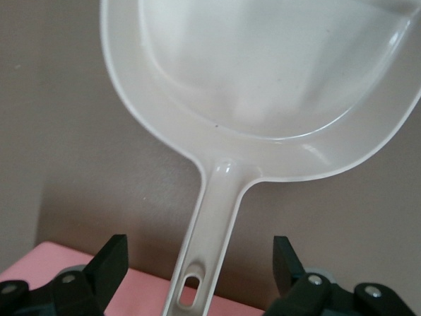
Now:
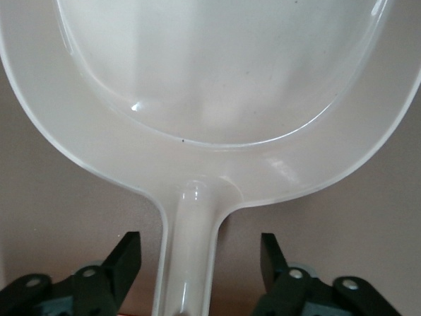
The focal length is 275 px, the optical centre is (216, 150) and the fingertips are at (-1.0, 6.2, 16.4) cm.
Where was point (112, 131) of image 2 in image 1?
[165, 108]
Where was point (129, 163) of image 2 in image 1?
[178, 135]
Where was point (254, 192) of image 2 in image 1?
[273, 171]
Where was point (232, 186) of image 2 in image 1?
[256, 165]
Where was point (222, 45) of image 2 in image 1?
[262, 55]
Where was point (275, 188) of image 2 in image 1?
[290, 171]
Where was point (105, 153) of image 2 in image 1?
[161, 123]
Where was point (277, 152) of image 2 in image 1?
[292, 147]
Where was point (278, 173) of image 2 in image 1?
[292, 161]
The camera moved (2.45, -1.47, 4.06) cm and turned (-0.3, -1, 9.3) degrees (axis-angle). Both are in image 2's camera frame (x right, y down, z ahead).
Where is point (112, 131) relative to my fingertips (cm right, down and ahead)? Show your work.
Match in image 1: (165, 108)
Lens distortion: small
Corrected for the turn = (165, 108) rotated by (0.3, 1, -9.3) degrees = (164, 115)
Shift in x = 164 - 112 = 52 px
Pixels from centre = 164 - 216 = -52 px
Depth = (focal length · move right - pixels from centre · move ahead) / shift = (275 · 2.45 - (-52) · 4.06) / 52 = (673.75 - (-211.12)) / 52 = 884.87 / 52 = 17.0 cm
Right of the camera = (x - centre x) · depth / focal length = (112 - 216) · 17.0 / 275 = -6.4 cm
Down from the camera = (y - centre y) · depth / focal length = (131 - 150) · 17.0 / 275 = -1.2 cm
Offset = (right, down, depth) - fingertips = (-6.4, -1.2, 17.0) - (-1.0, 6.2, 16.4) = (-5.4, -7.4, 0.6) cm
Is that point where the fingertips would close? no
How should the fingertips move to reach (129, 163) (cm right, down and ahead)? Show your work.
Match in image 1: (178, 135)
Lens distortion: small
Corrected for the turn = (178, 135) rotated by (0.3, 1, -9.3) degrees = (181, 140)
Shift in x = 181 - 129 = 52 px
Pixels from centre = 181 - 216 = -35 px
Depth = (focal length · move right - pixels from centre · move ahead) / shift = (275 · 2.45 - (-35) · 4.06) / 52 = (673.75 - (-142.1)) / 52 = 815.85 / 52 = 15.7 cm
Right of the camera = (x - centre x) · depth / focal length = (129 - 216) · 15.7 / 275 = -5.0 cm
Down from the camera = (y - centre y) · depth / focal length = (163 - 150) · 15.7 / 275 = 0.7 cm
Offset = (right, down, depth) - fingertips = (-5.0, 0.7, 15.7) - (-1.0, 6.2, 16.4) = (-4.0, -5.5, -0.7) cm
Is that point where the fingertips would close? no
